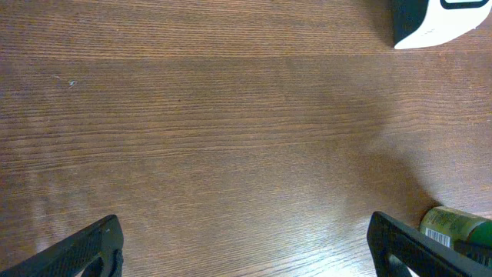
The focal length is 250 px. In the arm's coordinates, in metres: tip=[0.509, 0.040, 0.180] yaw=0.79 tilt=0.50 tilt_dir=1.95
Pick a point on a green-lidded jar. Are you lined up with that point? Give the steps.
Green-lidded jar: pixel (457, 228)
Where the gripper would land: (209, 169)
Offset right in the image ≈ 0.292 m
Offset up in the image ≈ -0.071 m
Image right, in the arm's axes = (cos(yaw), sin(yaw)) = (cos(0.79), sin(0.79)) = (0.704, 0.710)
Image up, in the arm's axes = (-sin(yaw), cos(yaw)) = (-0.710, 0.704)
Move = offset right × image right + offset up × image up = 0.292 × (0.704, 0.710) + (-0.071) × (-0.710, 0.704) = (0.256, 0.157) m
Goal = tip + move = (0.509, 0.040) + (0.256, 0.157) = (0.765, 0.197) m
Distance to move = √(0.256² + 0.157²) = 0.300 m
Lined up (within 0.02 m)? 0.300 ≥ 0.02, so no
